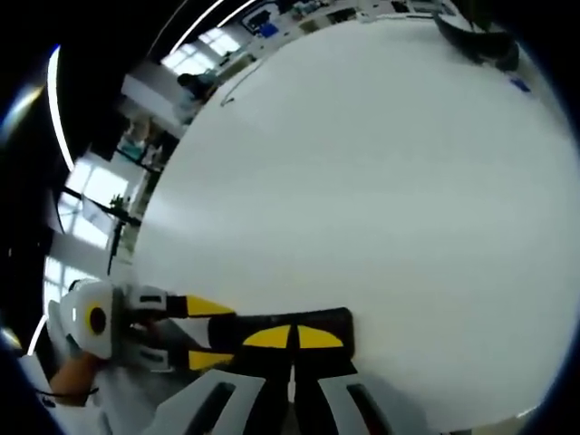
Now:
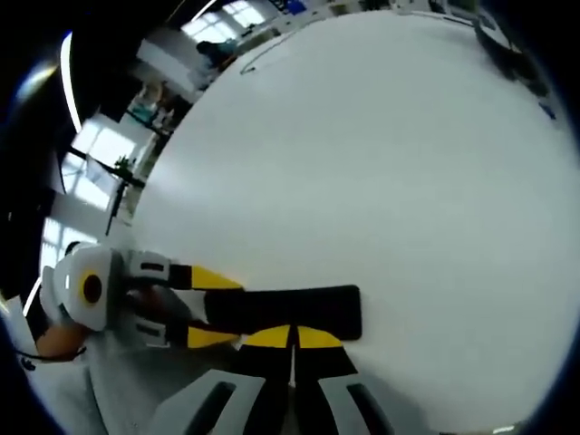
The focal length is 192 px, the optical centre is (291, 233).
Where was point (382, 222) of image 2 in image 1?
[364, 233]
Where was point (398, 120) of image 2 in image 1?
[370, 127]
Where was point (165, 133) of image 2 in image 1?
[156, 170]
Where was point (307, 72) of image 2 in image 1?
[282, 95]
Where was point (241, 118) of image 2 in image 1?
[225, 148]
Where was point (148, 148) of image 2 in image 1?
[140, 186]
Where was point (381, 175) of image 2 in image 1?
[358, 186]
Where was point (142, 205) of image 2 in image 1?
[141, 242]
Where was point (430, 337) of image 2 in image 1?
[429, 342]
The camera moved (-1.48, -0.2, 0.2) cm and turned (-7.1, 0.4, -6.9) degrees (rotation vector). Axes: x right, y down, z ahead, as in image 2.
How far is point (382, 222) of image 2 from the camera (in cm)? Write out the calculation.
In image 1: (364, 233)
Lens distortion: too large to triangulate
Estimated depth: about 13.1 cm
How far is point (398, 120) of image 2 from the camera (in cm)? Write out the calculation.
In image 1: (370, 127)
Lens distortion: too large to triangulate
Estimated depth: about 14.6 cm
